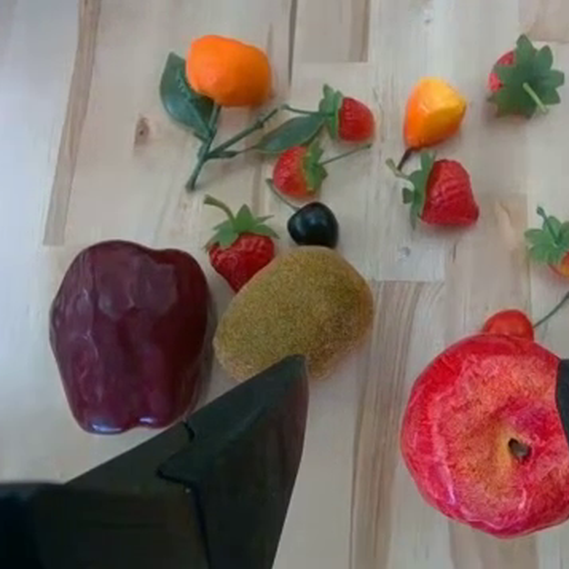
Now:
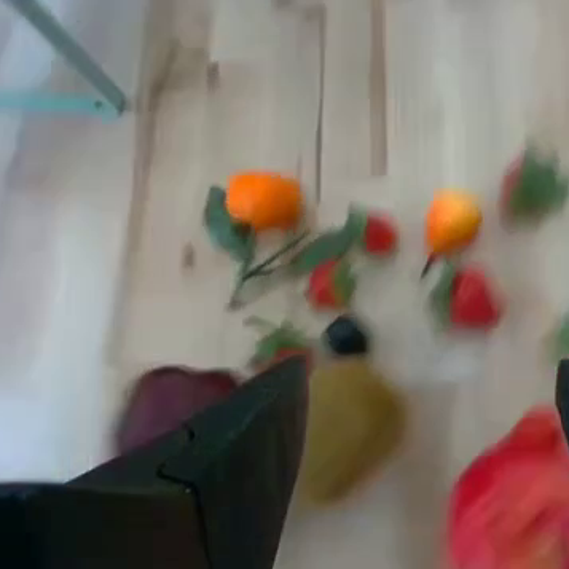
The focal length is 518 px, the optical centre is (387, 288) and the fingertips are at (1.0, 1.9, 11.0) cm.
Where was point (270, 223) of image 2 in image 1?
[234, 101]
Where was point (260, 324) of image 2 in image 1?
[219, 208]
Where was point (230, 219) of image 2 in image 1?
[190, 92]
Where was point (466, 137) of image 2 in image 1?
[455, 22]
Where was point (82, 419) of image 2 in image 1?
[21, 297]
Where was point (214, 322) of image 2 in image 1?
[168, 203]
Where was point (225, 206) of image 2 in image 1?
[185, 78]
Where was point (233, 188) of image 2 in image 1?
[193, 54]
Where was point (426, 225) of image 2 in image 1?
[405, 116]
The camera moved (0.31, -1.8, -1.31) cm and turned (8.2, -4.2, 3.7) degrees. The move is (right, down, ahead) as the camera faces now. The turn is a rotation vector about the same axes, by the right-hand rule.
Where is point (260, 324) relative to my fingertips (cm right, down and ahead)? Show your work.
Match in image 1: (219, 208)
Lens distortion: small
With the camera's turn undone = (219, 208) rotated by (-8.2, 4.2, -3.7) degrees = (259, 293)
Shift in y = 293 − 324 = -31 px
Pixels from centre = 293 − 288 = 5 px
Depth = (focal length × move down − pixels from centre × move ahead) / shift = (518 × (-1.8) − 5 × (-1.31)) / (-31) = (-932.4 − (-6.55)) / (-31) = -925.85 / (-31) = 29.9 cm
Right of the camera = (x − centre x) × depth / focal length = (260 − 387) × 29.9 / 518 = -7.3 cm
Down from the camera = (y − centre y) × depth / focal length = (324 − 288) × 29.9 / 518 = 2.1 cm
Offset = (right, down, depth) − fingertips = (-7.3, 2.1, 29.9) − (1.0, 1.9, 11.0) = (-8.3, 0.2, 18.9) cm
Would the fingertips close on that exact spot? no
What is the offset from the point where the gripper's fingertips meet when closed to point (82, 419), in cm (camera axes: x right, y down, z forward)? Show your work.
Match in image 1: (21, 297)
Lens distortion: small
With the camera's turn undone = (21, 297) rotated by (-8.2, 4.2, -3.7) degrees = (74, 391)
Shift in y = 391 − 419 = -28 px
Pixels from centre = 391 − 288 = 103 px
Depth = (focal length × move down − pixels from centre × move ahead) / shift = (518 × (-1.8) − 103 × (-1.31)) / (-28) = (-932.4 − (-134.93)) / (-28) = -797.47 / (-28) = 28.5 cm
Right of the camera ≈ -17.0 cm
Down from the camera ≈ 7.3 cm
Offset = (right, down, depth) − fingertips = (-17.0, 7.3, 28.5) − (1.0, 1.9, 11.0) = (-18.0, 5.4, 17.5) cm
Would the fingertips close on that exact spot? no
